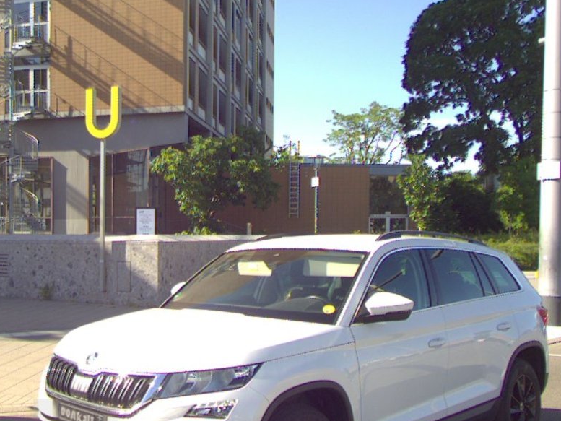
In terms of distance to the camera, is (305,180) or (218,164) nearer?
(218,164)

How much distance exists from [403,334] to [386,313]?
1.18 feet

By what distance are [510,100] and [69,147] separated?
2964 cm

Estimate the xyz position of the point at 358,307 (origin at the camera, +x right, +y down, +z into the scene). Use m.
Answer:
(0.45, 0.57, 4.52)

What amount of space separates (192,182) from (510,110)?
25.1 metres

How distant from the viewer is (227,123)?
5134 centimetres

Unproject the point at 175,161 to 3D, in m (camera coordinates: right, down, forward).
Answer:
(-5.00, -2.25, 33.97)

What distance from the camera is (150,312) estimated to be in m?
4.77

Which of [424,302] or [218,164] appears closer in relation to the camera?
[424,302]

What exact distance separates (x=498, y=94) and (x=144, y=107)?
2826cm

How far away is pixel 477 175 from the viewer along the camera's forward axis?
67129 millimetres

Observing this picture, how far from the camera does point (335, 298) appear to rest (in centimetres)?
450

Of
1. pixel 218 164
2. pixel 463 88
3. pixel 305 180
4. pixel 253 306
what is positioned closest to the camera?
pixel 253 306

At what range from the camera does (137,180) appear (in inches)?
1632

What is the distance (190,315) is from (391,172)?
3810 centimetres

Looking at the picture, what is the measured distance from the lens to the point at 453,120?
209ft

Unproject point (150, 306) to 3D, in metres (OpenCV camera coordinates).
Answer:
(-0.95, 0.68, 5.21)

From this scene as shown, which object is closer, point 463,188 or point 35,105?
point 35,105

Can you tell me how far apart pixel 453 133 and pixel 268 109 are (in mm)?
21554

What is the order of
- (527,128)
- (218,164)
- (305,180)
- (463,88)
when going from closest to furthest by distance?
(218,164) < (305,180) < (527,128) < (463,88)

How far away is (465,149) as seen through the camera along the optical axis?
57.4m

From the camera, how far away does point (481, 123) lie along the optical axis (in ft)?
189

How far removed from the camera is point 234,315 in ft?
14.5
